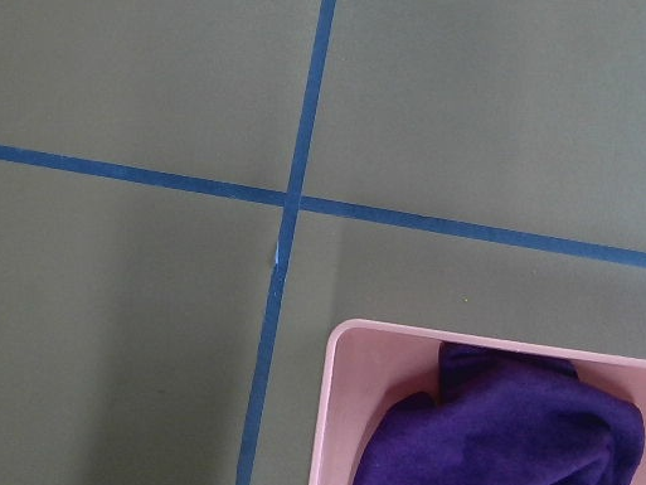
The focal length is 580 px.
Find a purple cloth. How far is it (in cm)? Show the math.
Location: (519, 439)
Opposite edges: (377, 428), (642, 428)
Span in the image = 642 - 377 = 265 px
Actual span ~ 17.0 cm
Depth = focal length * actual span / span in the image = 580 * 17.0 / 265 = 37.2 cm
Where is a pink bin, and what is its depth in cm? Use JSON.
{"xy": [379, 363], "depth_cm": 39.0}
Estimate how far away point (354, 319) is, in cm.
39.5
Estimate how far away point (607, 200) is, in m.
0.41
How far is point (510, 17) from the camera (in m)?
0.43
